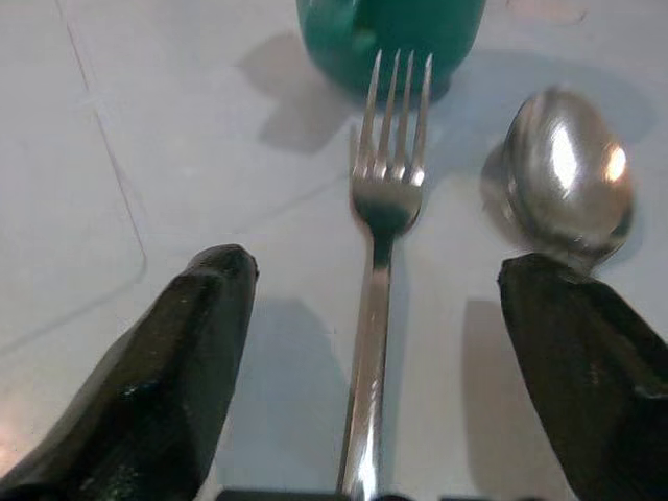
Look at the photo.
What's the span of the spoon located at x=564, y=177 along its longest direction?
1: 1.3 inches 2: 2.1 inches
2
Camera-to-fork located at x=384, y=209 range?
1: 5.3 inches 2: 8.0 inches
1
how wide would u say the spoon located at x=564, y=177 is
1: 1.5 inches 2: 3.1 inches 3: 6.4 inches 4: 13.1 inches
1
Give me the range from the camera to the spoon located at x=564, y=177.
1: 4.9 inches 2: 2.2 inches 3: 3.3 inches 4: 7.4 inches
1
